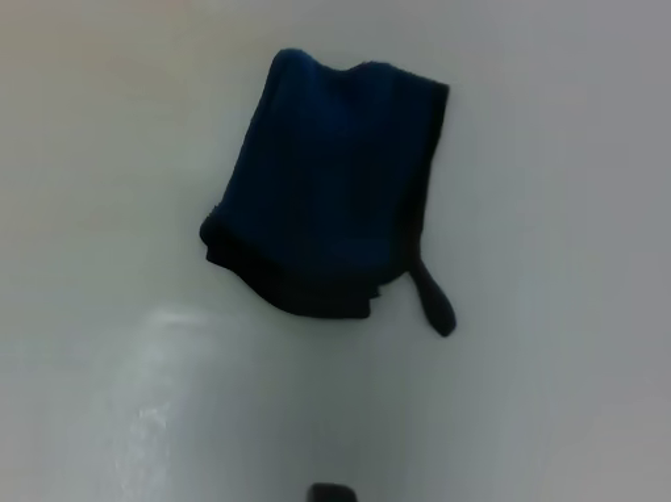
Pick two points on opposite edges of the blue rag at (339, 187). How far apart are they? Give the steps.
Real size ≈ 13.3 cm
Opposite edges: (322, 317), (357, 65)
Size in the image = √((357 - 322)² + (317 - 65)²) = 254 px
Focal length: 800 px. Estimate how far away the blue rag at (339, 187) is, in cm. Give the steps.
Distance = focal length × real size / size in the image = 800 × 13.3 / 254 = 41.9 cm
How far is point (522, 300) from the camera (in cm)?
41.4
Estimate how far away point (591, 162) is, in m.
0.427
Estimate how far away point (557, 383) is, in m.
0.411
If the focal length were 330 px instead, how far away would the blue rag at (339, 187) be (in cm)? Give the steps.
Distance = focal length × real size / size in the image = 330 × 13.3 / 254 = 17.3 cm
